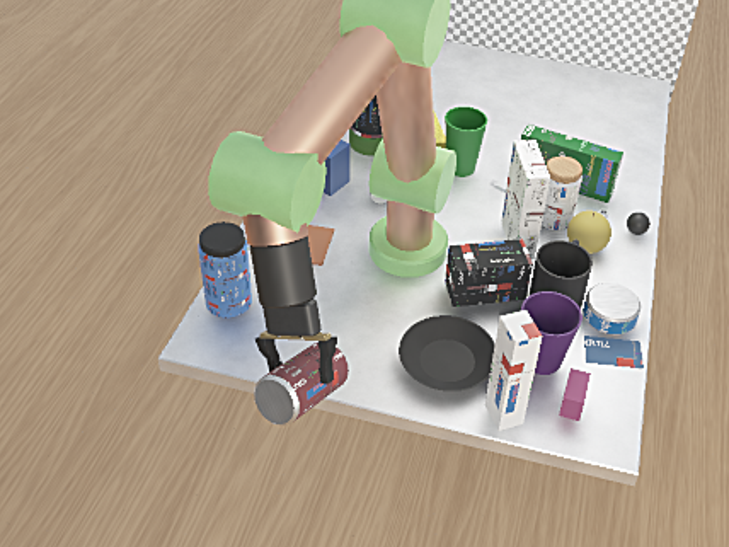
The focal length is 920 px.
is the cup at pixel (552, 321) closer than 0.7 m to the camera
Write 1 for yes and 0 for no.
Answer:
0
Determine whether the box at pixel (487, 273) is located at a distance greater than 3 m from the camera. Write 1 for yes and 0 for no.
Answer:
0
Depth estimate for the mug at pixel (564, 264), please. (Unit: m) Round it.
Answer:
1.4
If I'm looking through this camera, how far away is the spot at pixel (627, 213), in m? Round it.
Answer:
1.6
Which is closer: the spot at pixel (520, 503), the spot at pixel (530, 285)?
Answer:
spot at pixel (530, 285)
